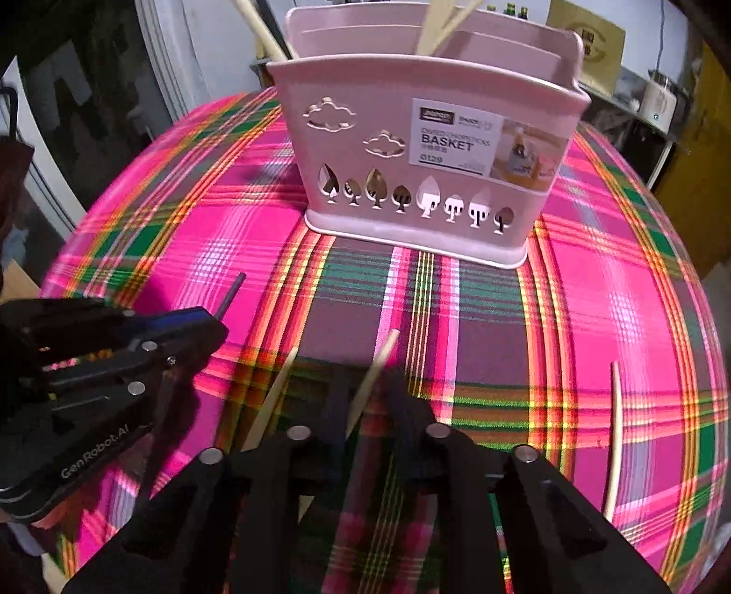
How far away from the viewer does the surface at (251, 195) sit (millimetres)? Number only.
209
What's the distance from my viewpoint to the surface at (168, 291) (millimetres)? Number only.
161
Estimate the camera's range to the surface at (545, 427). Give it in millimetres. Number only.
104
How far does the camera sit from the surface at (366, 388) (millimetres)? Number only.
124
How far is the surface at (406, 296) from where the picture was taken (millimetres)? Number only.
148
